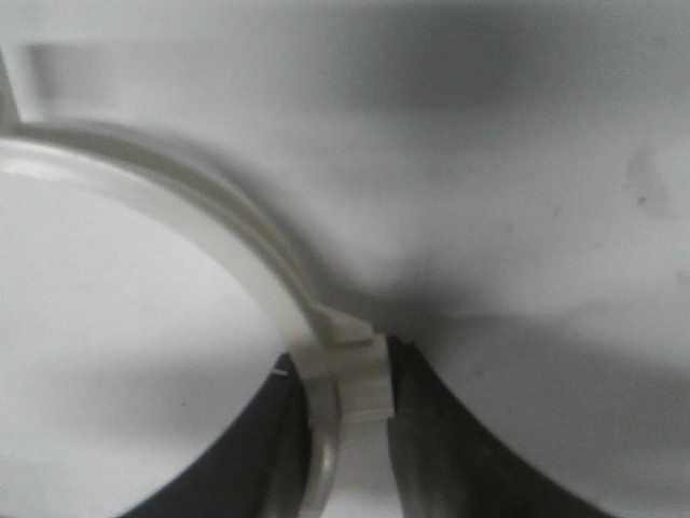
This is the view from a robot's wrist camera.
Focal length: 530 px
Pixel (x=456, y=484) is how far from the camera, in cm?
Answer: The camera is 6.8 centimeters from pixel (x=456, y=484).
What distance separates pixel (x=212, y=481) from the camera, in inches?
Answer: It's 2.7 inches away.
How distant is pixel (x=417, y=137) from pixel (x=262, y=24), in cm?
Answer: Somewhere around 4.0 centimeters.
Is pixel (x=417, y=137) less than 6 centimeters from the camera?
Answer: no
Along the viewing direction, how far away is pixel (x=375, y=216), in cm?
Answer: 11.9 centimeters.
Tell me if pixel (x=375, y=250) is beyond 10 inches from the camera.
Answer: no
